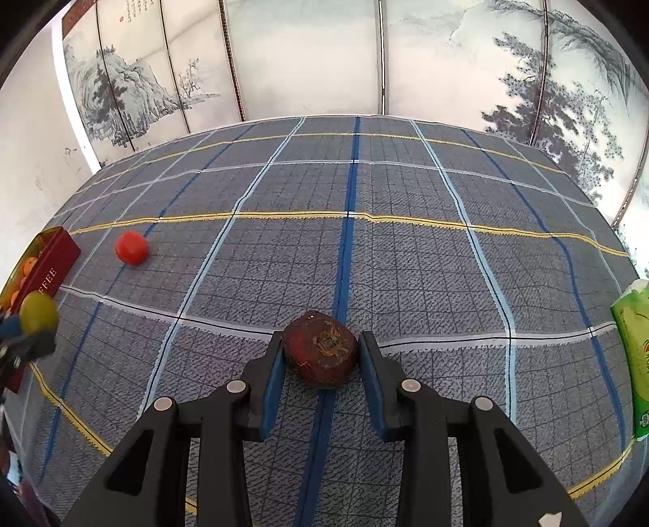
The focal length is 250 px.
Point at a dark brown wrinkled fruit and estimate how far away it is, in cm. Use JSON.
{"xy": [321, 348], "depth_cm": 10.2}
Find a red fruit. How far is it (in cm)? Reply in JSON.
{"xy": [132, 246], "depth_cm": 17.3}
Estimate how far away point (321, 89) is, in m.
0.63
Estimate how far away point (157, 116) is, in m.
0.90
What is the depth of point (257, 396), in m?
0.07
